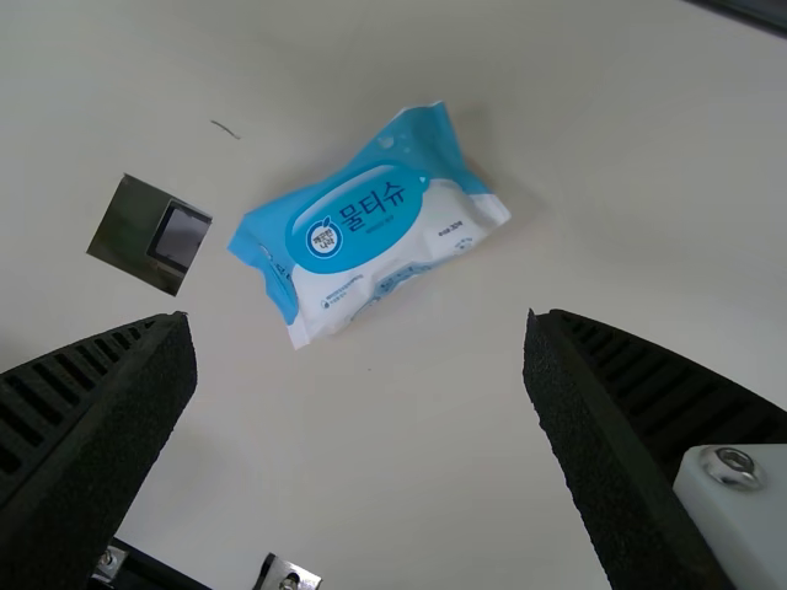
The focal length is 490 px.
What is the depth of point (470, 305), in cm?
31.0
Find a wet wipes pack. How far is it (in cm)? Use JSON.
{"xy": [335, 245], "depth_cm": 25.8}
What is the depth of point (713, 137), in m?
0.303
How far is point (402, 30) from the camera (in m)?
0.320
